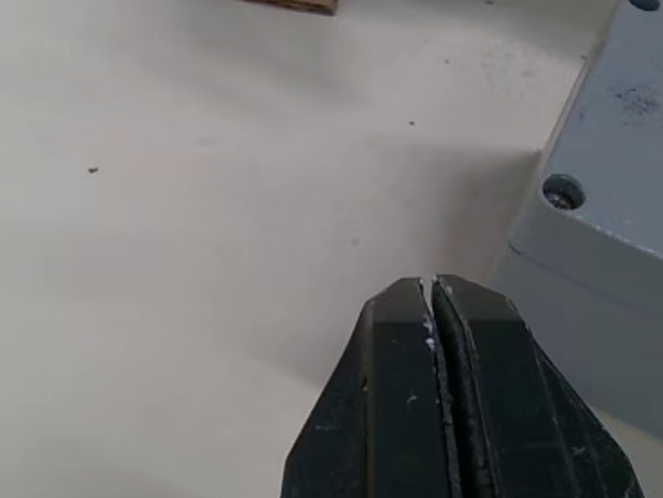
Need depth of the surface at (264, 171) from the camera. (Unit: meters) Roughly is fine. 0.19 meters
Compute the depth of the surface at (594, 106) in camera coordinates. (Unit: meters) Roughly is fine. 0.14 meters
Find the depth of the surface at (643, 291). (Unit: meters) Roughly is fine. 0.13 meters
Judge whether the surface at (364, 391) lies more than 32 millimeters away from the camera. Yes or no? Yes
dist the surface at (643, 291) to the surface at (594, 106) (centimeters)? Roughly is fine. 4 centimeters
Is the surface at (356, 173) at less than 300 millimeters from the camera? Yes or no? Yes
